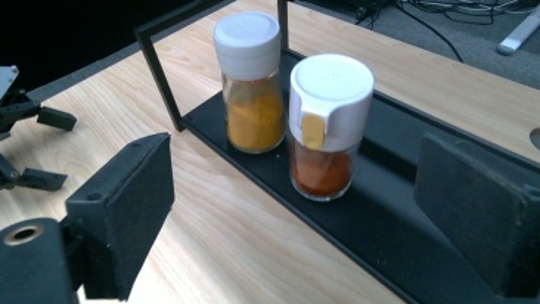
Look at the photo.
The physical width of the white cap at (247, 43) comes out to 52 millimetres.
